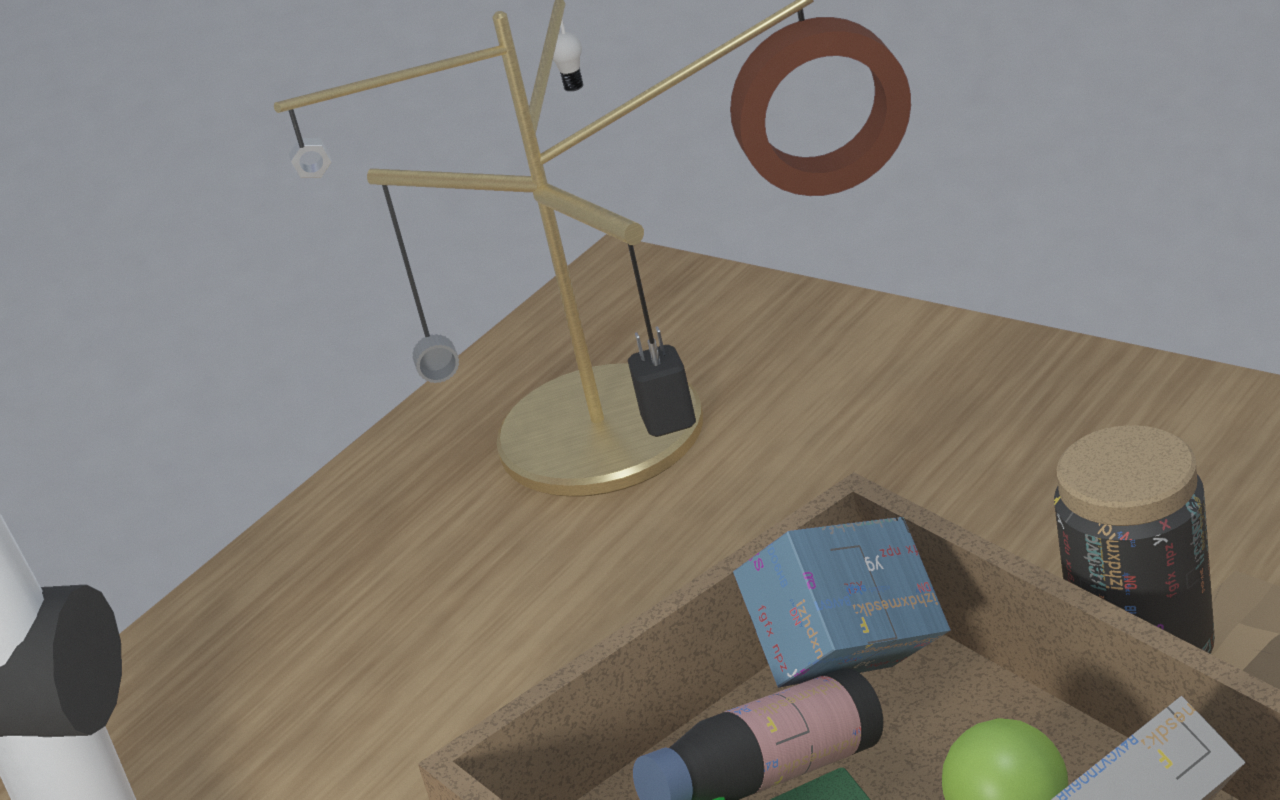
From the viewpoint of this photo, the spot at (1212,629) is 4.0ft away.
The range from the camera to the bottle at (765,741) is 3.7ft.
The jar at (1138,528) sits 3.8ft from the camera.
